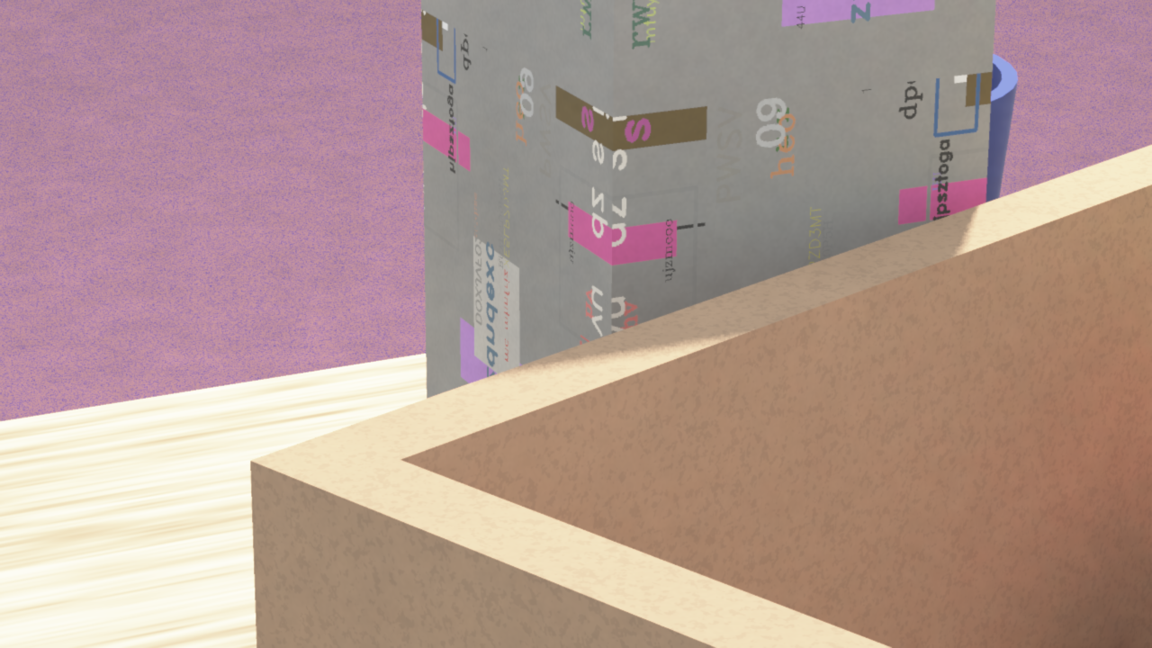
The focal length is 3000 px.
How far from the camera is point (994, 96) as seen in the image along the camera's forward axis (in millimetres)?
563

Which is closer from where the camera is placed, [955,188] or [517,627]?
[517,627]

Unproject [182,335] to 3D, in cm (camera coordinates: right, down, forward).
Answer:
(-38.0, 1.1, 289.8)

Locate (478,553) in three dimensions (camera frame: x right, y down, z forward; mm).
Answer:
(-11, 26, 340)

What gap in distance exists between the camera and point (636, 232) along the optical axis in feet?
1.486

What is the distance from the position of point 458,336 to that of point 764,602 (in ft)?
0.635

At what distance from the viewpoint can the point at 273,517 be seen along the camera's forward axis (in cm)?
36.6

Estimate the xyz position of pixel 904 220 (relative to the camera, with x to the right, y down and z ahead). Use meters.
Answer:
(0.052, -0.016, 0.473)

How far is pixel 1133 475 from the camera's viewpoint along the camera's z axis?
495mm

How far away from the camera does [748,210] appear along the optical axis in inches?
18.12

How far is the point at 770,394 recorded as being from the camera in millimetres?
418

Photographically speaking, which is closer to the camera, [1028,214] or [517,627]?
[517,627]

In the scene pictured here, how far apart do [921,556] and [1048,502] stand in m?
0.033

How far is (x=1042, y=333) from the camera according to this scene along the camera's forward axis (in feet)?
1.526

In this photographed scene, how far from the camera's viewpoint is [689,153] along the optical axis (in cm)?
45.3

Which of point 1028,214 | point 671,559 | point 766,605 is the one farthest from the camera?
point 1028,214

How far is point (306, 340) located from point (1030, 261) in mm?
2449

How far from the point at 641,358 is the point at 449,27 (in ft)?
0.380

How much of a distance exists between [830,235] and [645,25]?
0.161 ft

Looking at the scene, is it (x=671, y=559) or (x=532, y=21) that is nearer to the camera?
(x=671, y=559)

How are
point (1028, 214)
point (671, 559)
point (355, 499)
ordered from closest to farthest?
point (355, 499)
point (671, 559)
point (1028, 214)

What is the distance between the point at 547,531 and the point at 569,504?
0.151ft

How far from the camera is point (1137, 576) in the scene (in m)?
0.504
